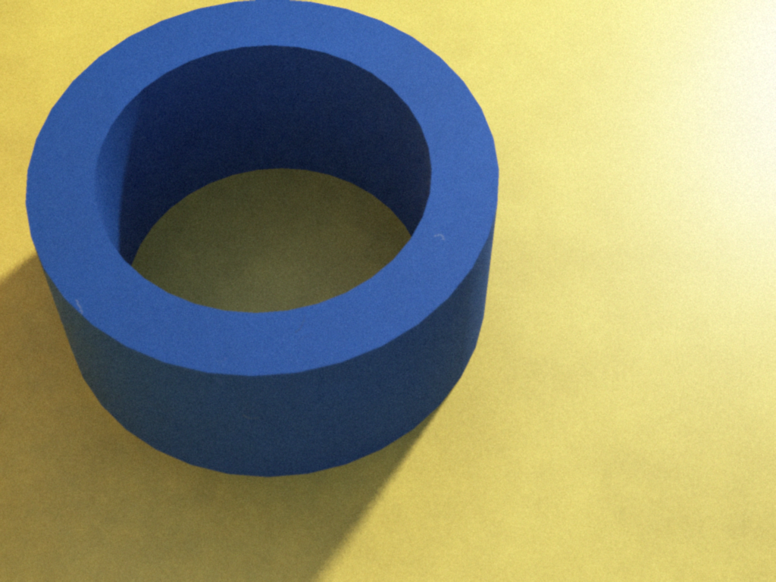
what depth is the point at (596, 186) at
Options: 0.376 meters | 1.154 meters | 0.658 meters
Answer: 0.376 meters
what depth is the point at (683, 253) at
Options: 0.618 meters | 0.364 meters | 0.215 meters
Answer: 0.364 meters
what depth is the point at (332, 82) at
Options: 0.345 meters | 0.597 meters
Answer: 0.345 meters
